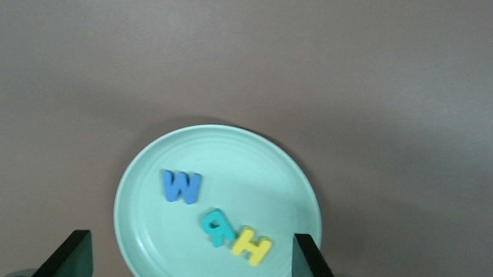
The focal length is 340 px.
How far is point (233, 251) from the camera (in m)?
0.340
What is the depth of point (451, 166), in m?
0.311
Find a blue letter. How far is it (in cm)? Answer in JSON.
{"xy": [185, 184], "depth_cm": 34.1}
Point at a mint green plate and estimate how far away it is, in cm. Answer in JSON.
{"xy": [251, 181], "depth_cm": 33.6}
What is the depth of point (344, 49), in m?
0.309
